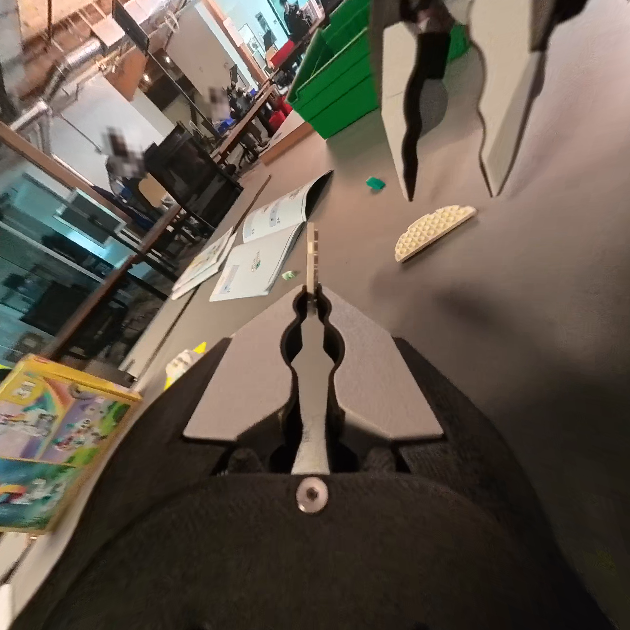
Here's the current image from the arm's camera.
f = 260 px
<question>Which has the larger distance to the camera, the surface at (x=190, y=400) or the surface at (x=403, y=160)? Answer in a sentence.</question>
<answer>In terms of distance to the camera, between the surface at (x=190, y=400) and the surface at (x=403, y=160) the larger belongs to the surface at (x=403, y=160).</answer>
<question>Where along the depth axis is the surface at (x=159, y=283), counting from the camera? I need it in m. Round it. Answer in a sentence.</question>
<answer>The surface at (x=159, y=283) sits 4.53 m from the camera.</answer>
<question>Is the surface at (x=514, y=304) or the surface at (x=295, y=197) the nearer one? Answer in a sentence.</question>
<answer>Measured from the camera, the closer of the surface at (x=514, y=304) and the surface at (x=295, y=197) is the surface at (x=514, y=304).</answer>
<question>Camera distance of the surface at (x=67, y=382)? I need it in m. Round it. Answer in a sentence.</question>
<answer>From the viewpoint of this photo, the surface at (x=67, y=382) is 0.34 m away.</answer>
